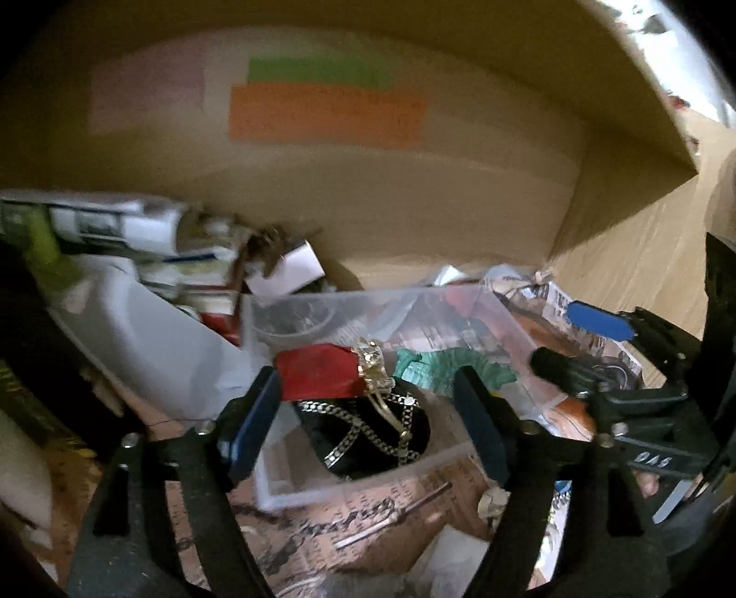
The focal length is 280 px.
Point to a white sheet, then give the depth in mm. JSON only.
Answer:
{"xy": [147, 341], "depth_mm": 164}

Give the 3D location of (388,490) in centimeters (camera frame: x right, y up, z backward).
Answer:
(1.6, -15.1, -18.4)

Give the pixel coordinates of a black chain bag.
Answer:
(368, 437)

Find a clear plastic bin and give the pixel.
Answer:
(502, 318)

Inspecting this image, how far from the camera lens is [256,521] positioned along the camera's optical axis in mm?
147

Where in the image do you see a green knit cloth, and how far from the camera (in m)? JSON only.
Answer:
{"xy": [442, 368], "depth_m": 0.245}

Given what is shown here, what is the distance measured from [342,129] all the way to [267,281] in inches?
6.72

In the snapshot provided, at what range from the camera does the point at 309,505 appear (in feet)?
0.546

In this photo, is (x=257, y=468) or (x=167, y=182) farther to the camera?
(x=167, y=182)

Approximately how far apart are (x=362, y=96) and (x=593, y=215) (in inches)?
15.79

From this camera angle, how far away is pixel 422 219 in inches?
13.70

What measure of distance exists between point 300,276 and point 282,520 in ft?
0.706

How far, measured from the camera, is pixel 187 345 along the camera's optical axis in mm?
193

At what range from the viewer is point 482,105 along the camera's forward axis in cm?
26.2

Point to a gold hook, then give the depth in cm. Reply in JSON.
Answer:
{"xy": [389, 412], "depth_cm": 20.2}

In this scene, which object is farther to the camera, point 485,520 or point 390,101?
point 390,101

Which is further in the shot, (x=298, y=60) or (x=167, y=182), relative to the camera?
(x=167, y=182)

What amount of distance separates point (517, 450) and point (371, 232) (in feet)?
1.003

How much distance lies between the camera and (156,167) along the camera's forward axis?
0.690 ft

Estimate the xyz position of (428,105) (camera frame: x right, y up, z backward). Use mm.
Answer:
(67, 211, -253)

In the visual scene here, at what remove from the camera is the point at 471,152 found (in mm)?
303

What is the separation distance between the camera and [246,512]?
5.96 inches
